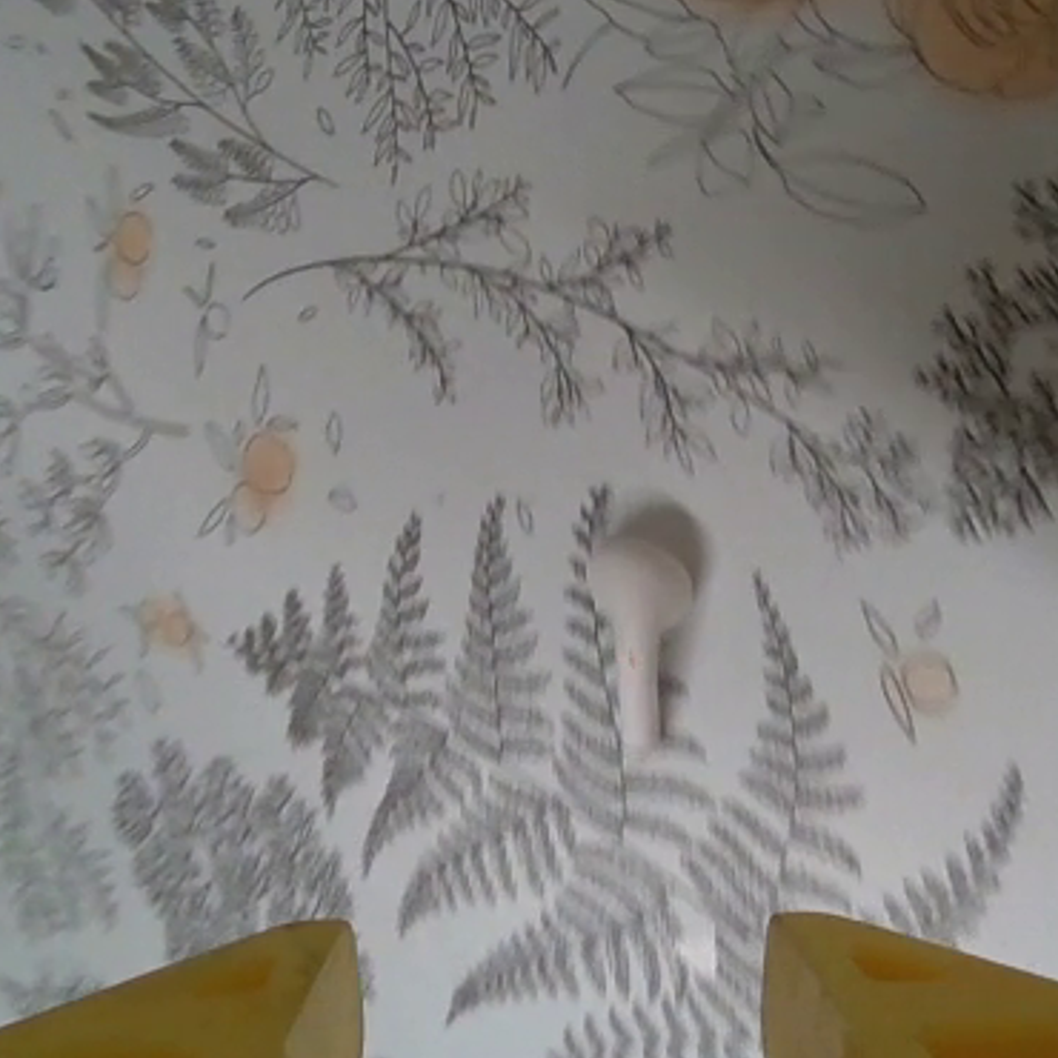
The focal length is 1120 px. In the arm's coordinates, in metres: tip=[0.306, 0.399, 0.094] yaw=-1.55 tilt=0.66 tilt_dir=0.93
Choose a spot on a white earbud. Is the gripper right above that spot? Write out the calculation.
White earbud: at (639, 579)
Where the gripper would land: (841, 761)
Offset right in the picture ≈ -0.027 m
Offset up in the picture ≈ 0.026 m
Picture right, in the arm's axes = (cos(yaw), sin(yaw)) = (cos(-1.55), sin(-1.55)) = (0.021, -1.000)
Picture up, in the arm's axes = (-sin(yaw), cos(yaw)) = (1.000, 0.021)
Move = offset right × picture right + offset up × picture up = -0.027 × (0.021, -1.000) + 0.026 × (1.000, 0.021) = (0.025, 0.028) m
New position = tip + move = (0.306, 0.399) + (0.025, 0.028) = (0.331, 0.427) m
Length of the move = √(0.025² + 0.028²) = 0.038 m
Lined up (within 0.02 m)? 0.038 ≥ 0.02, so no
